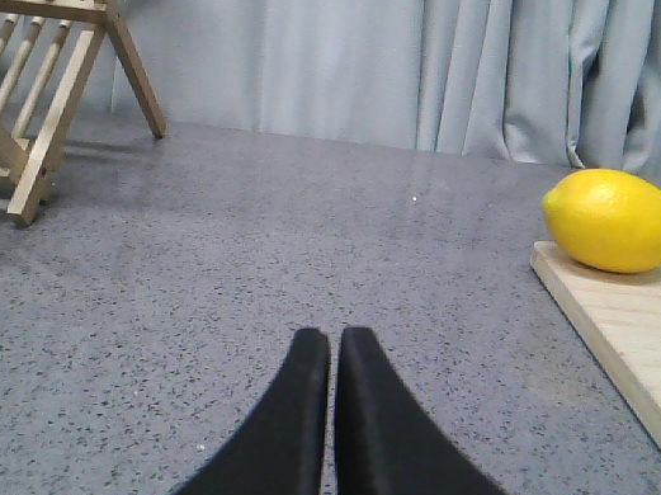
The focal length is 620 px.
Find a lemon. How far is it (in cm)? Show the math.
Position in the image: (609, 218)
Endpoints: (612, 170), (612, 270)
Span in the image = 270 - 170 = 100 px
True span ≈ 6.2 cm
Distance from the camera = focal length * true span / span in the image = 620 * 6.2 / 100 = 38.4 cm
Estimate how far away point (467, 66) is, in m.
0.73
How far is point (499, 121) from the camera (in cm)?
75.3
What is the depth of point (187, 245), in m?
0.42
